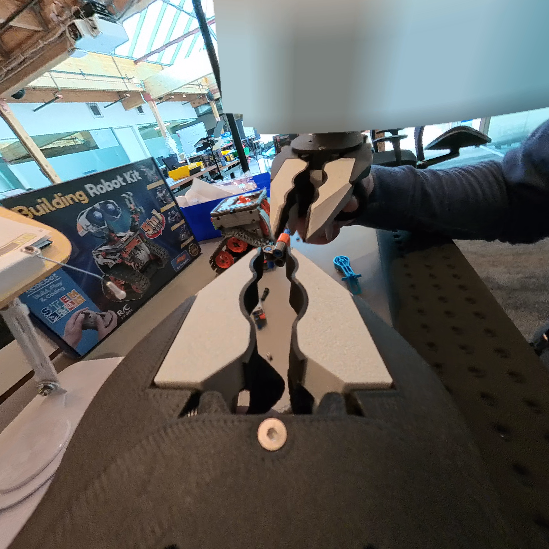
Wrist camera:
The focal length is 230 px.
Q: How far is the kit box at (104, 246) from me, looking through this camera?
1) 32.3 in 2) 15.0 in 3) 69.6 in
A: 2)
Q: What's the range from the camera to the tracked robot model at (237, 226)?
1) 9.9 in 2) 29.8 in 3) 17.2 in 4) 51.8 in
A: 3)
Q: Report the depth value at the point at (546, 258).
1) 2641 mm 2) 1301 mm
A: 2)
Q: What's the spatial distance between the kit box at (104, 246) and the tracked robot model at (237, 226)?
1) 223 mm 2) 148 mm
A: 1)
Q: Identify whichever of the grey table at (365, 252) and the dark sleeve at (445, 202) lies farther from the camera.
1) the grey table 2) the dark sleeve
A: 1)
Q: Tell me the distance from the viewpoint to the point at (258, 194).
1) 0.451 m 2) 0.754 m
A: 1)
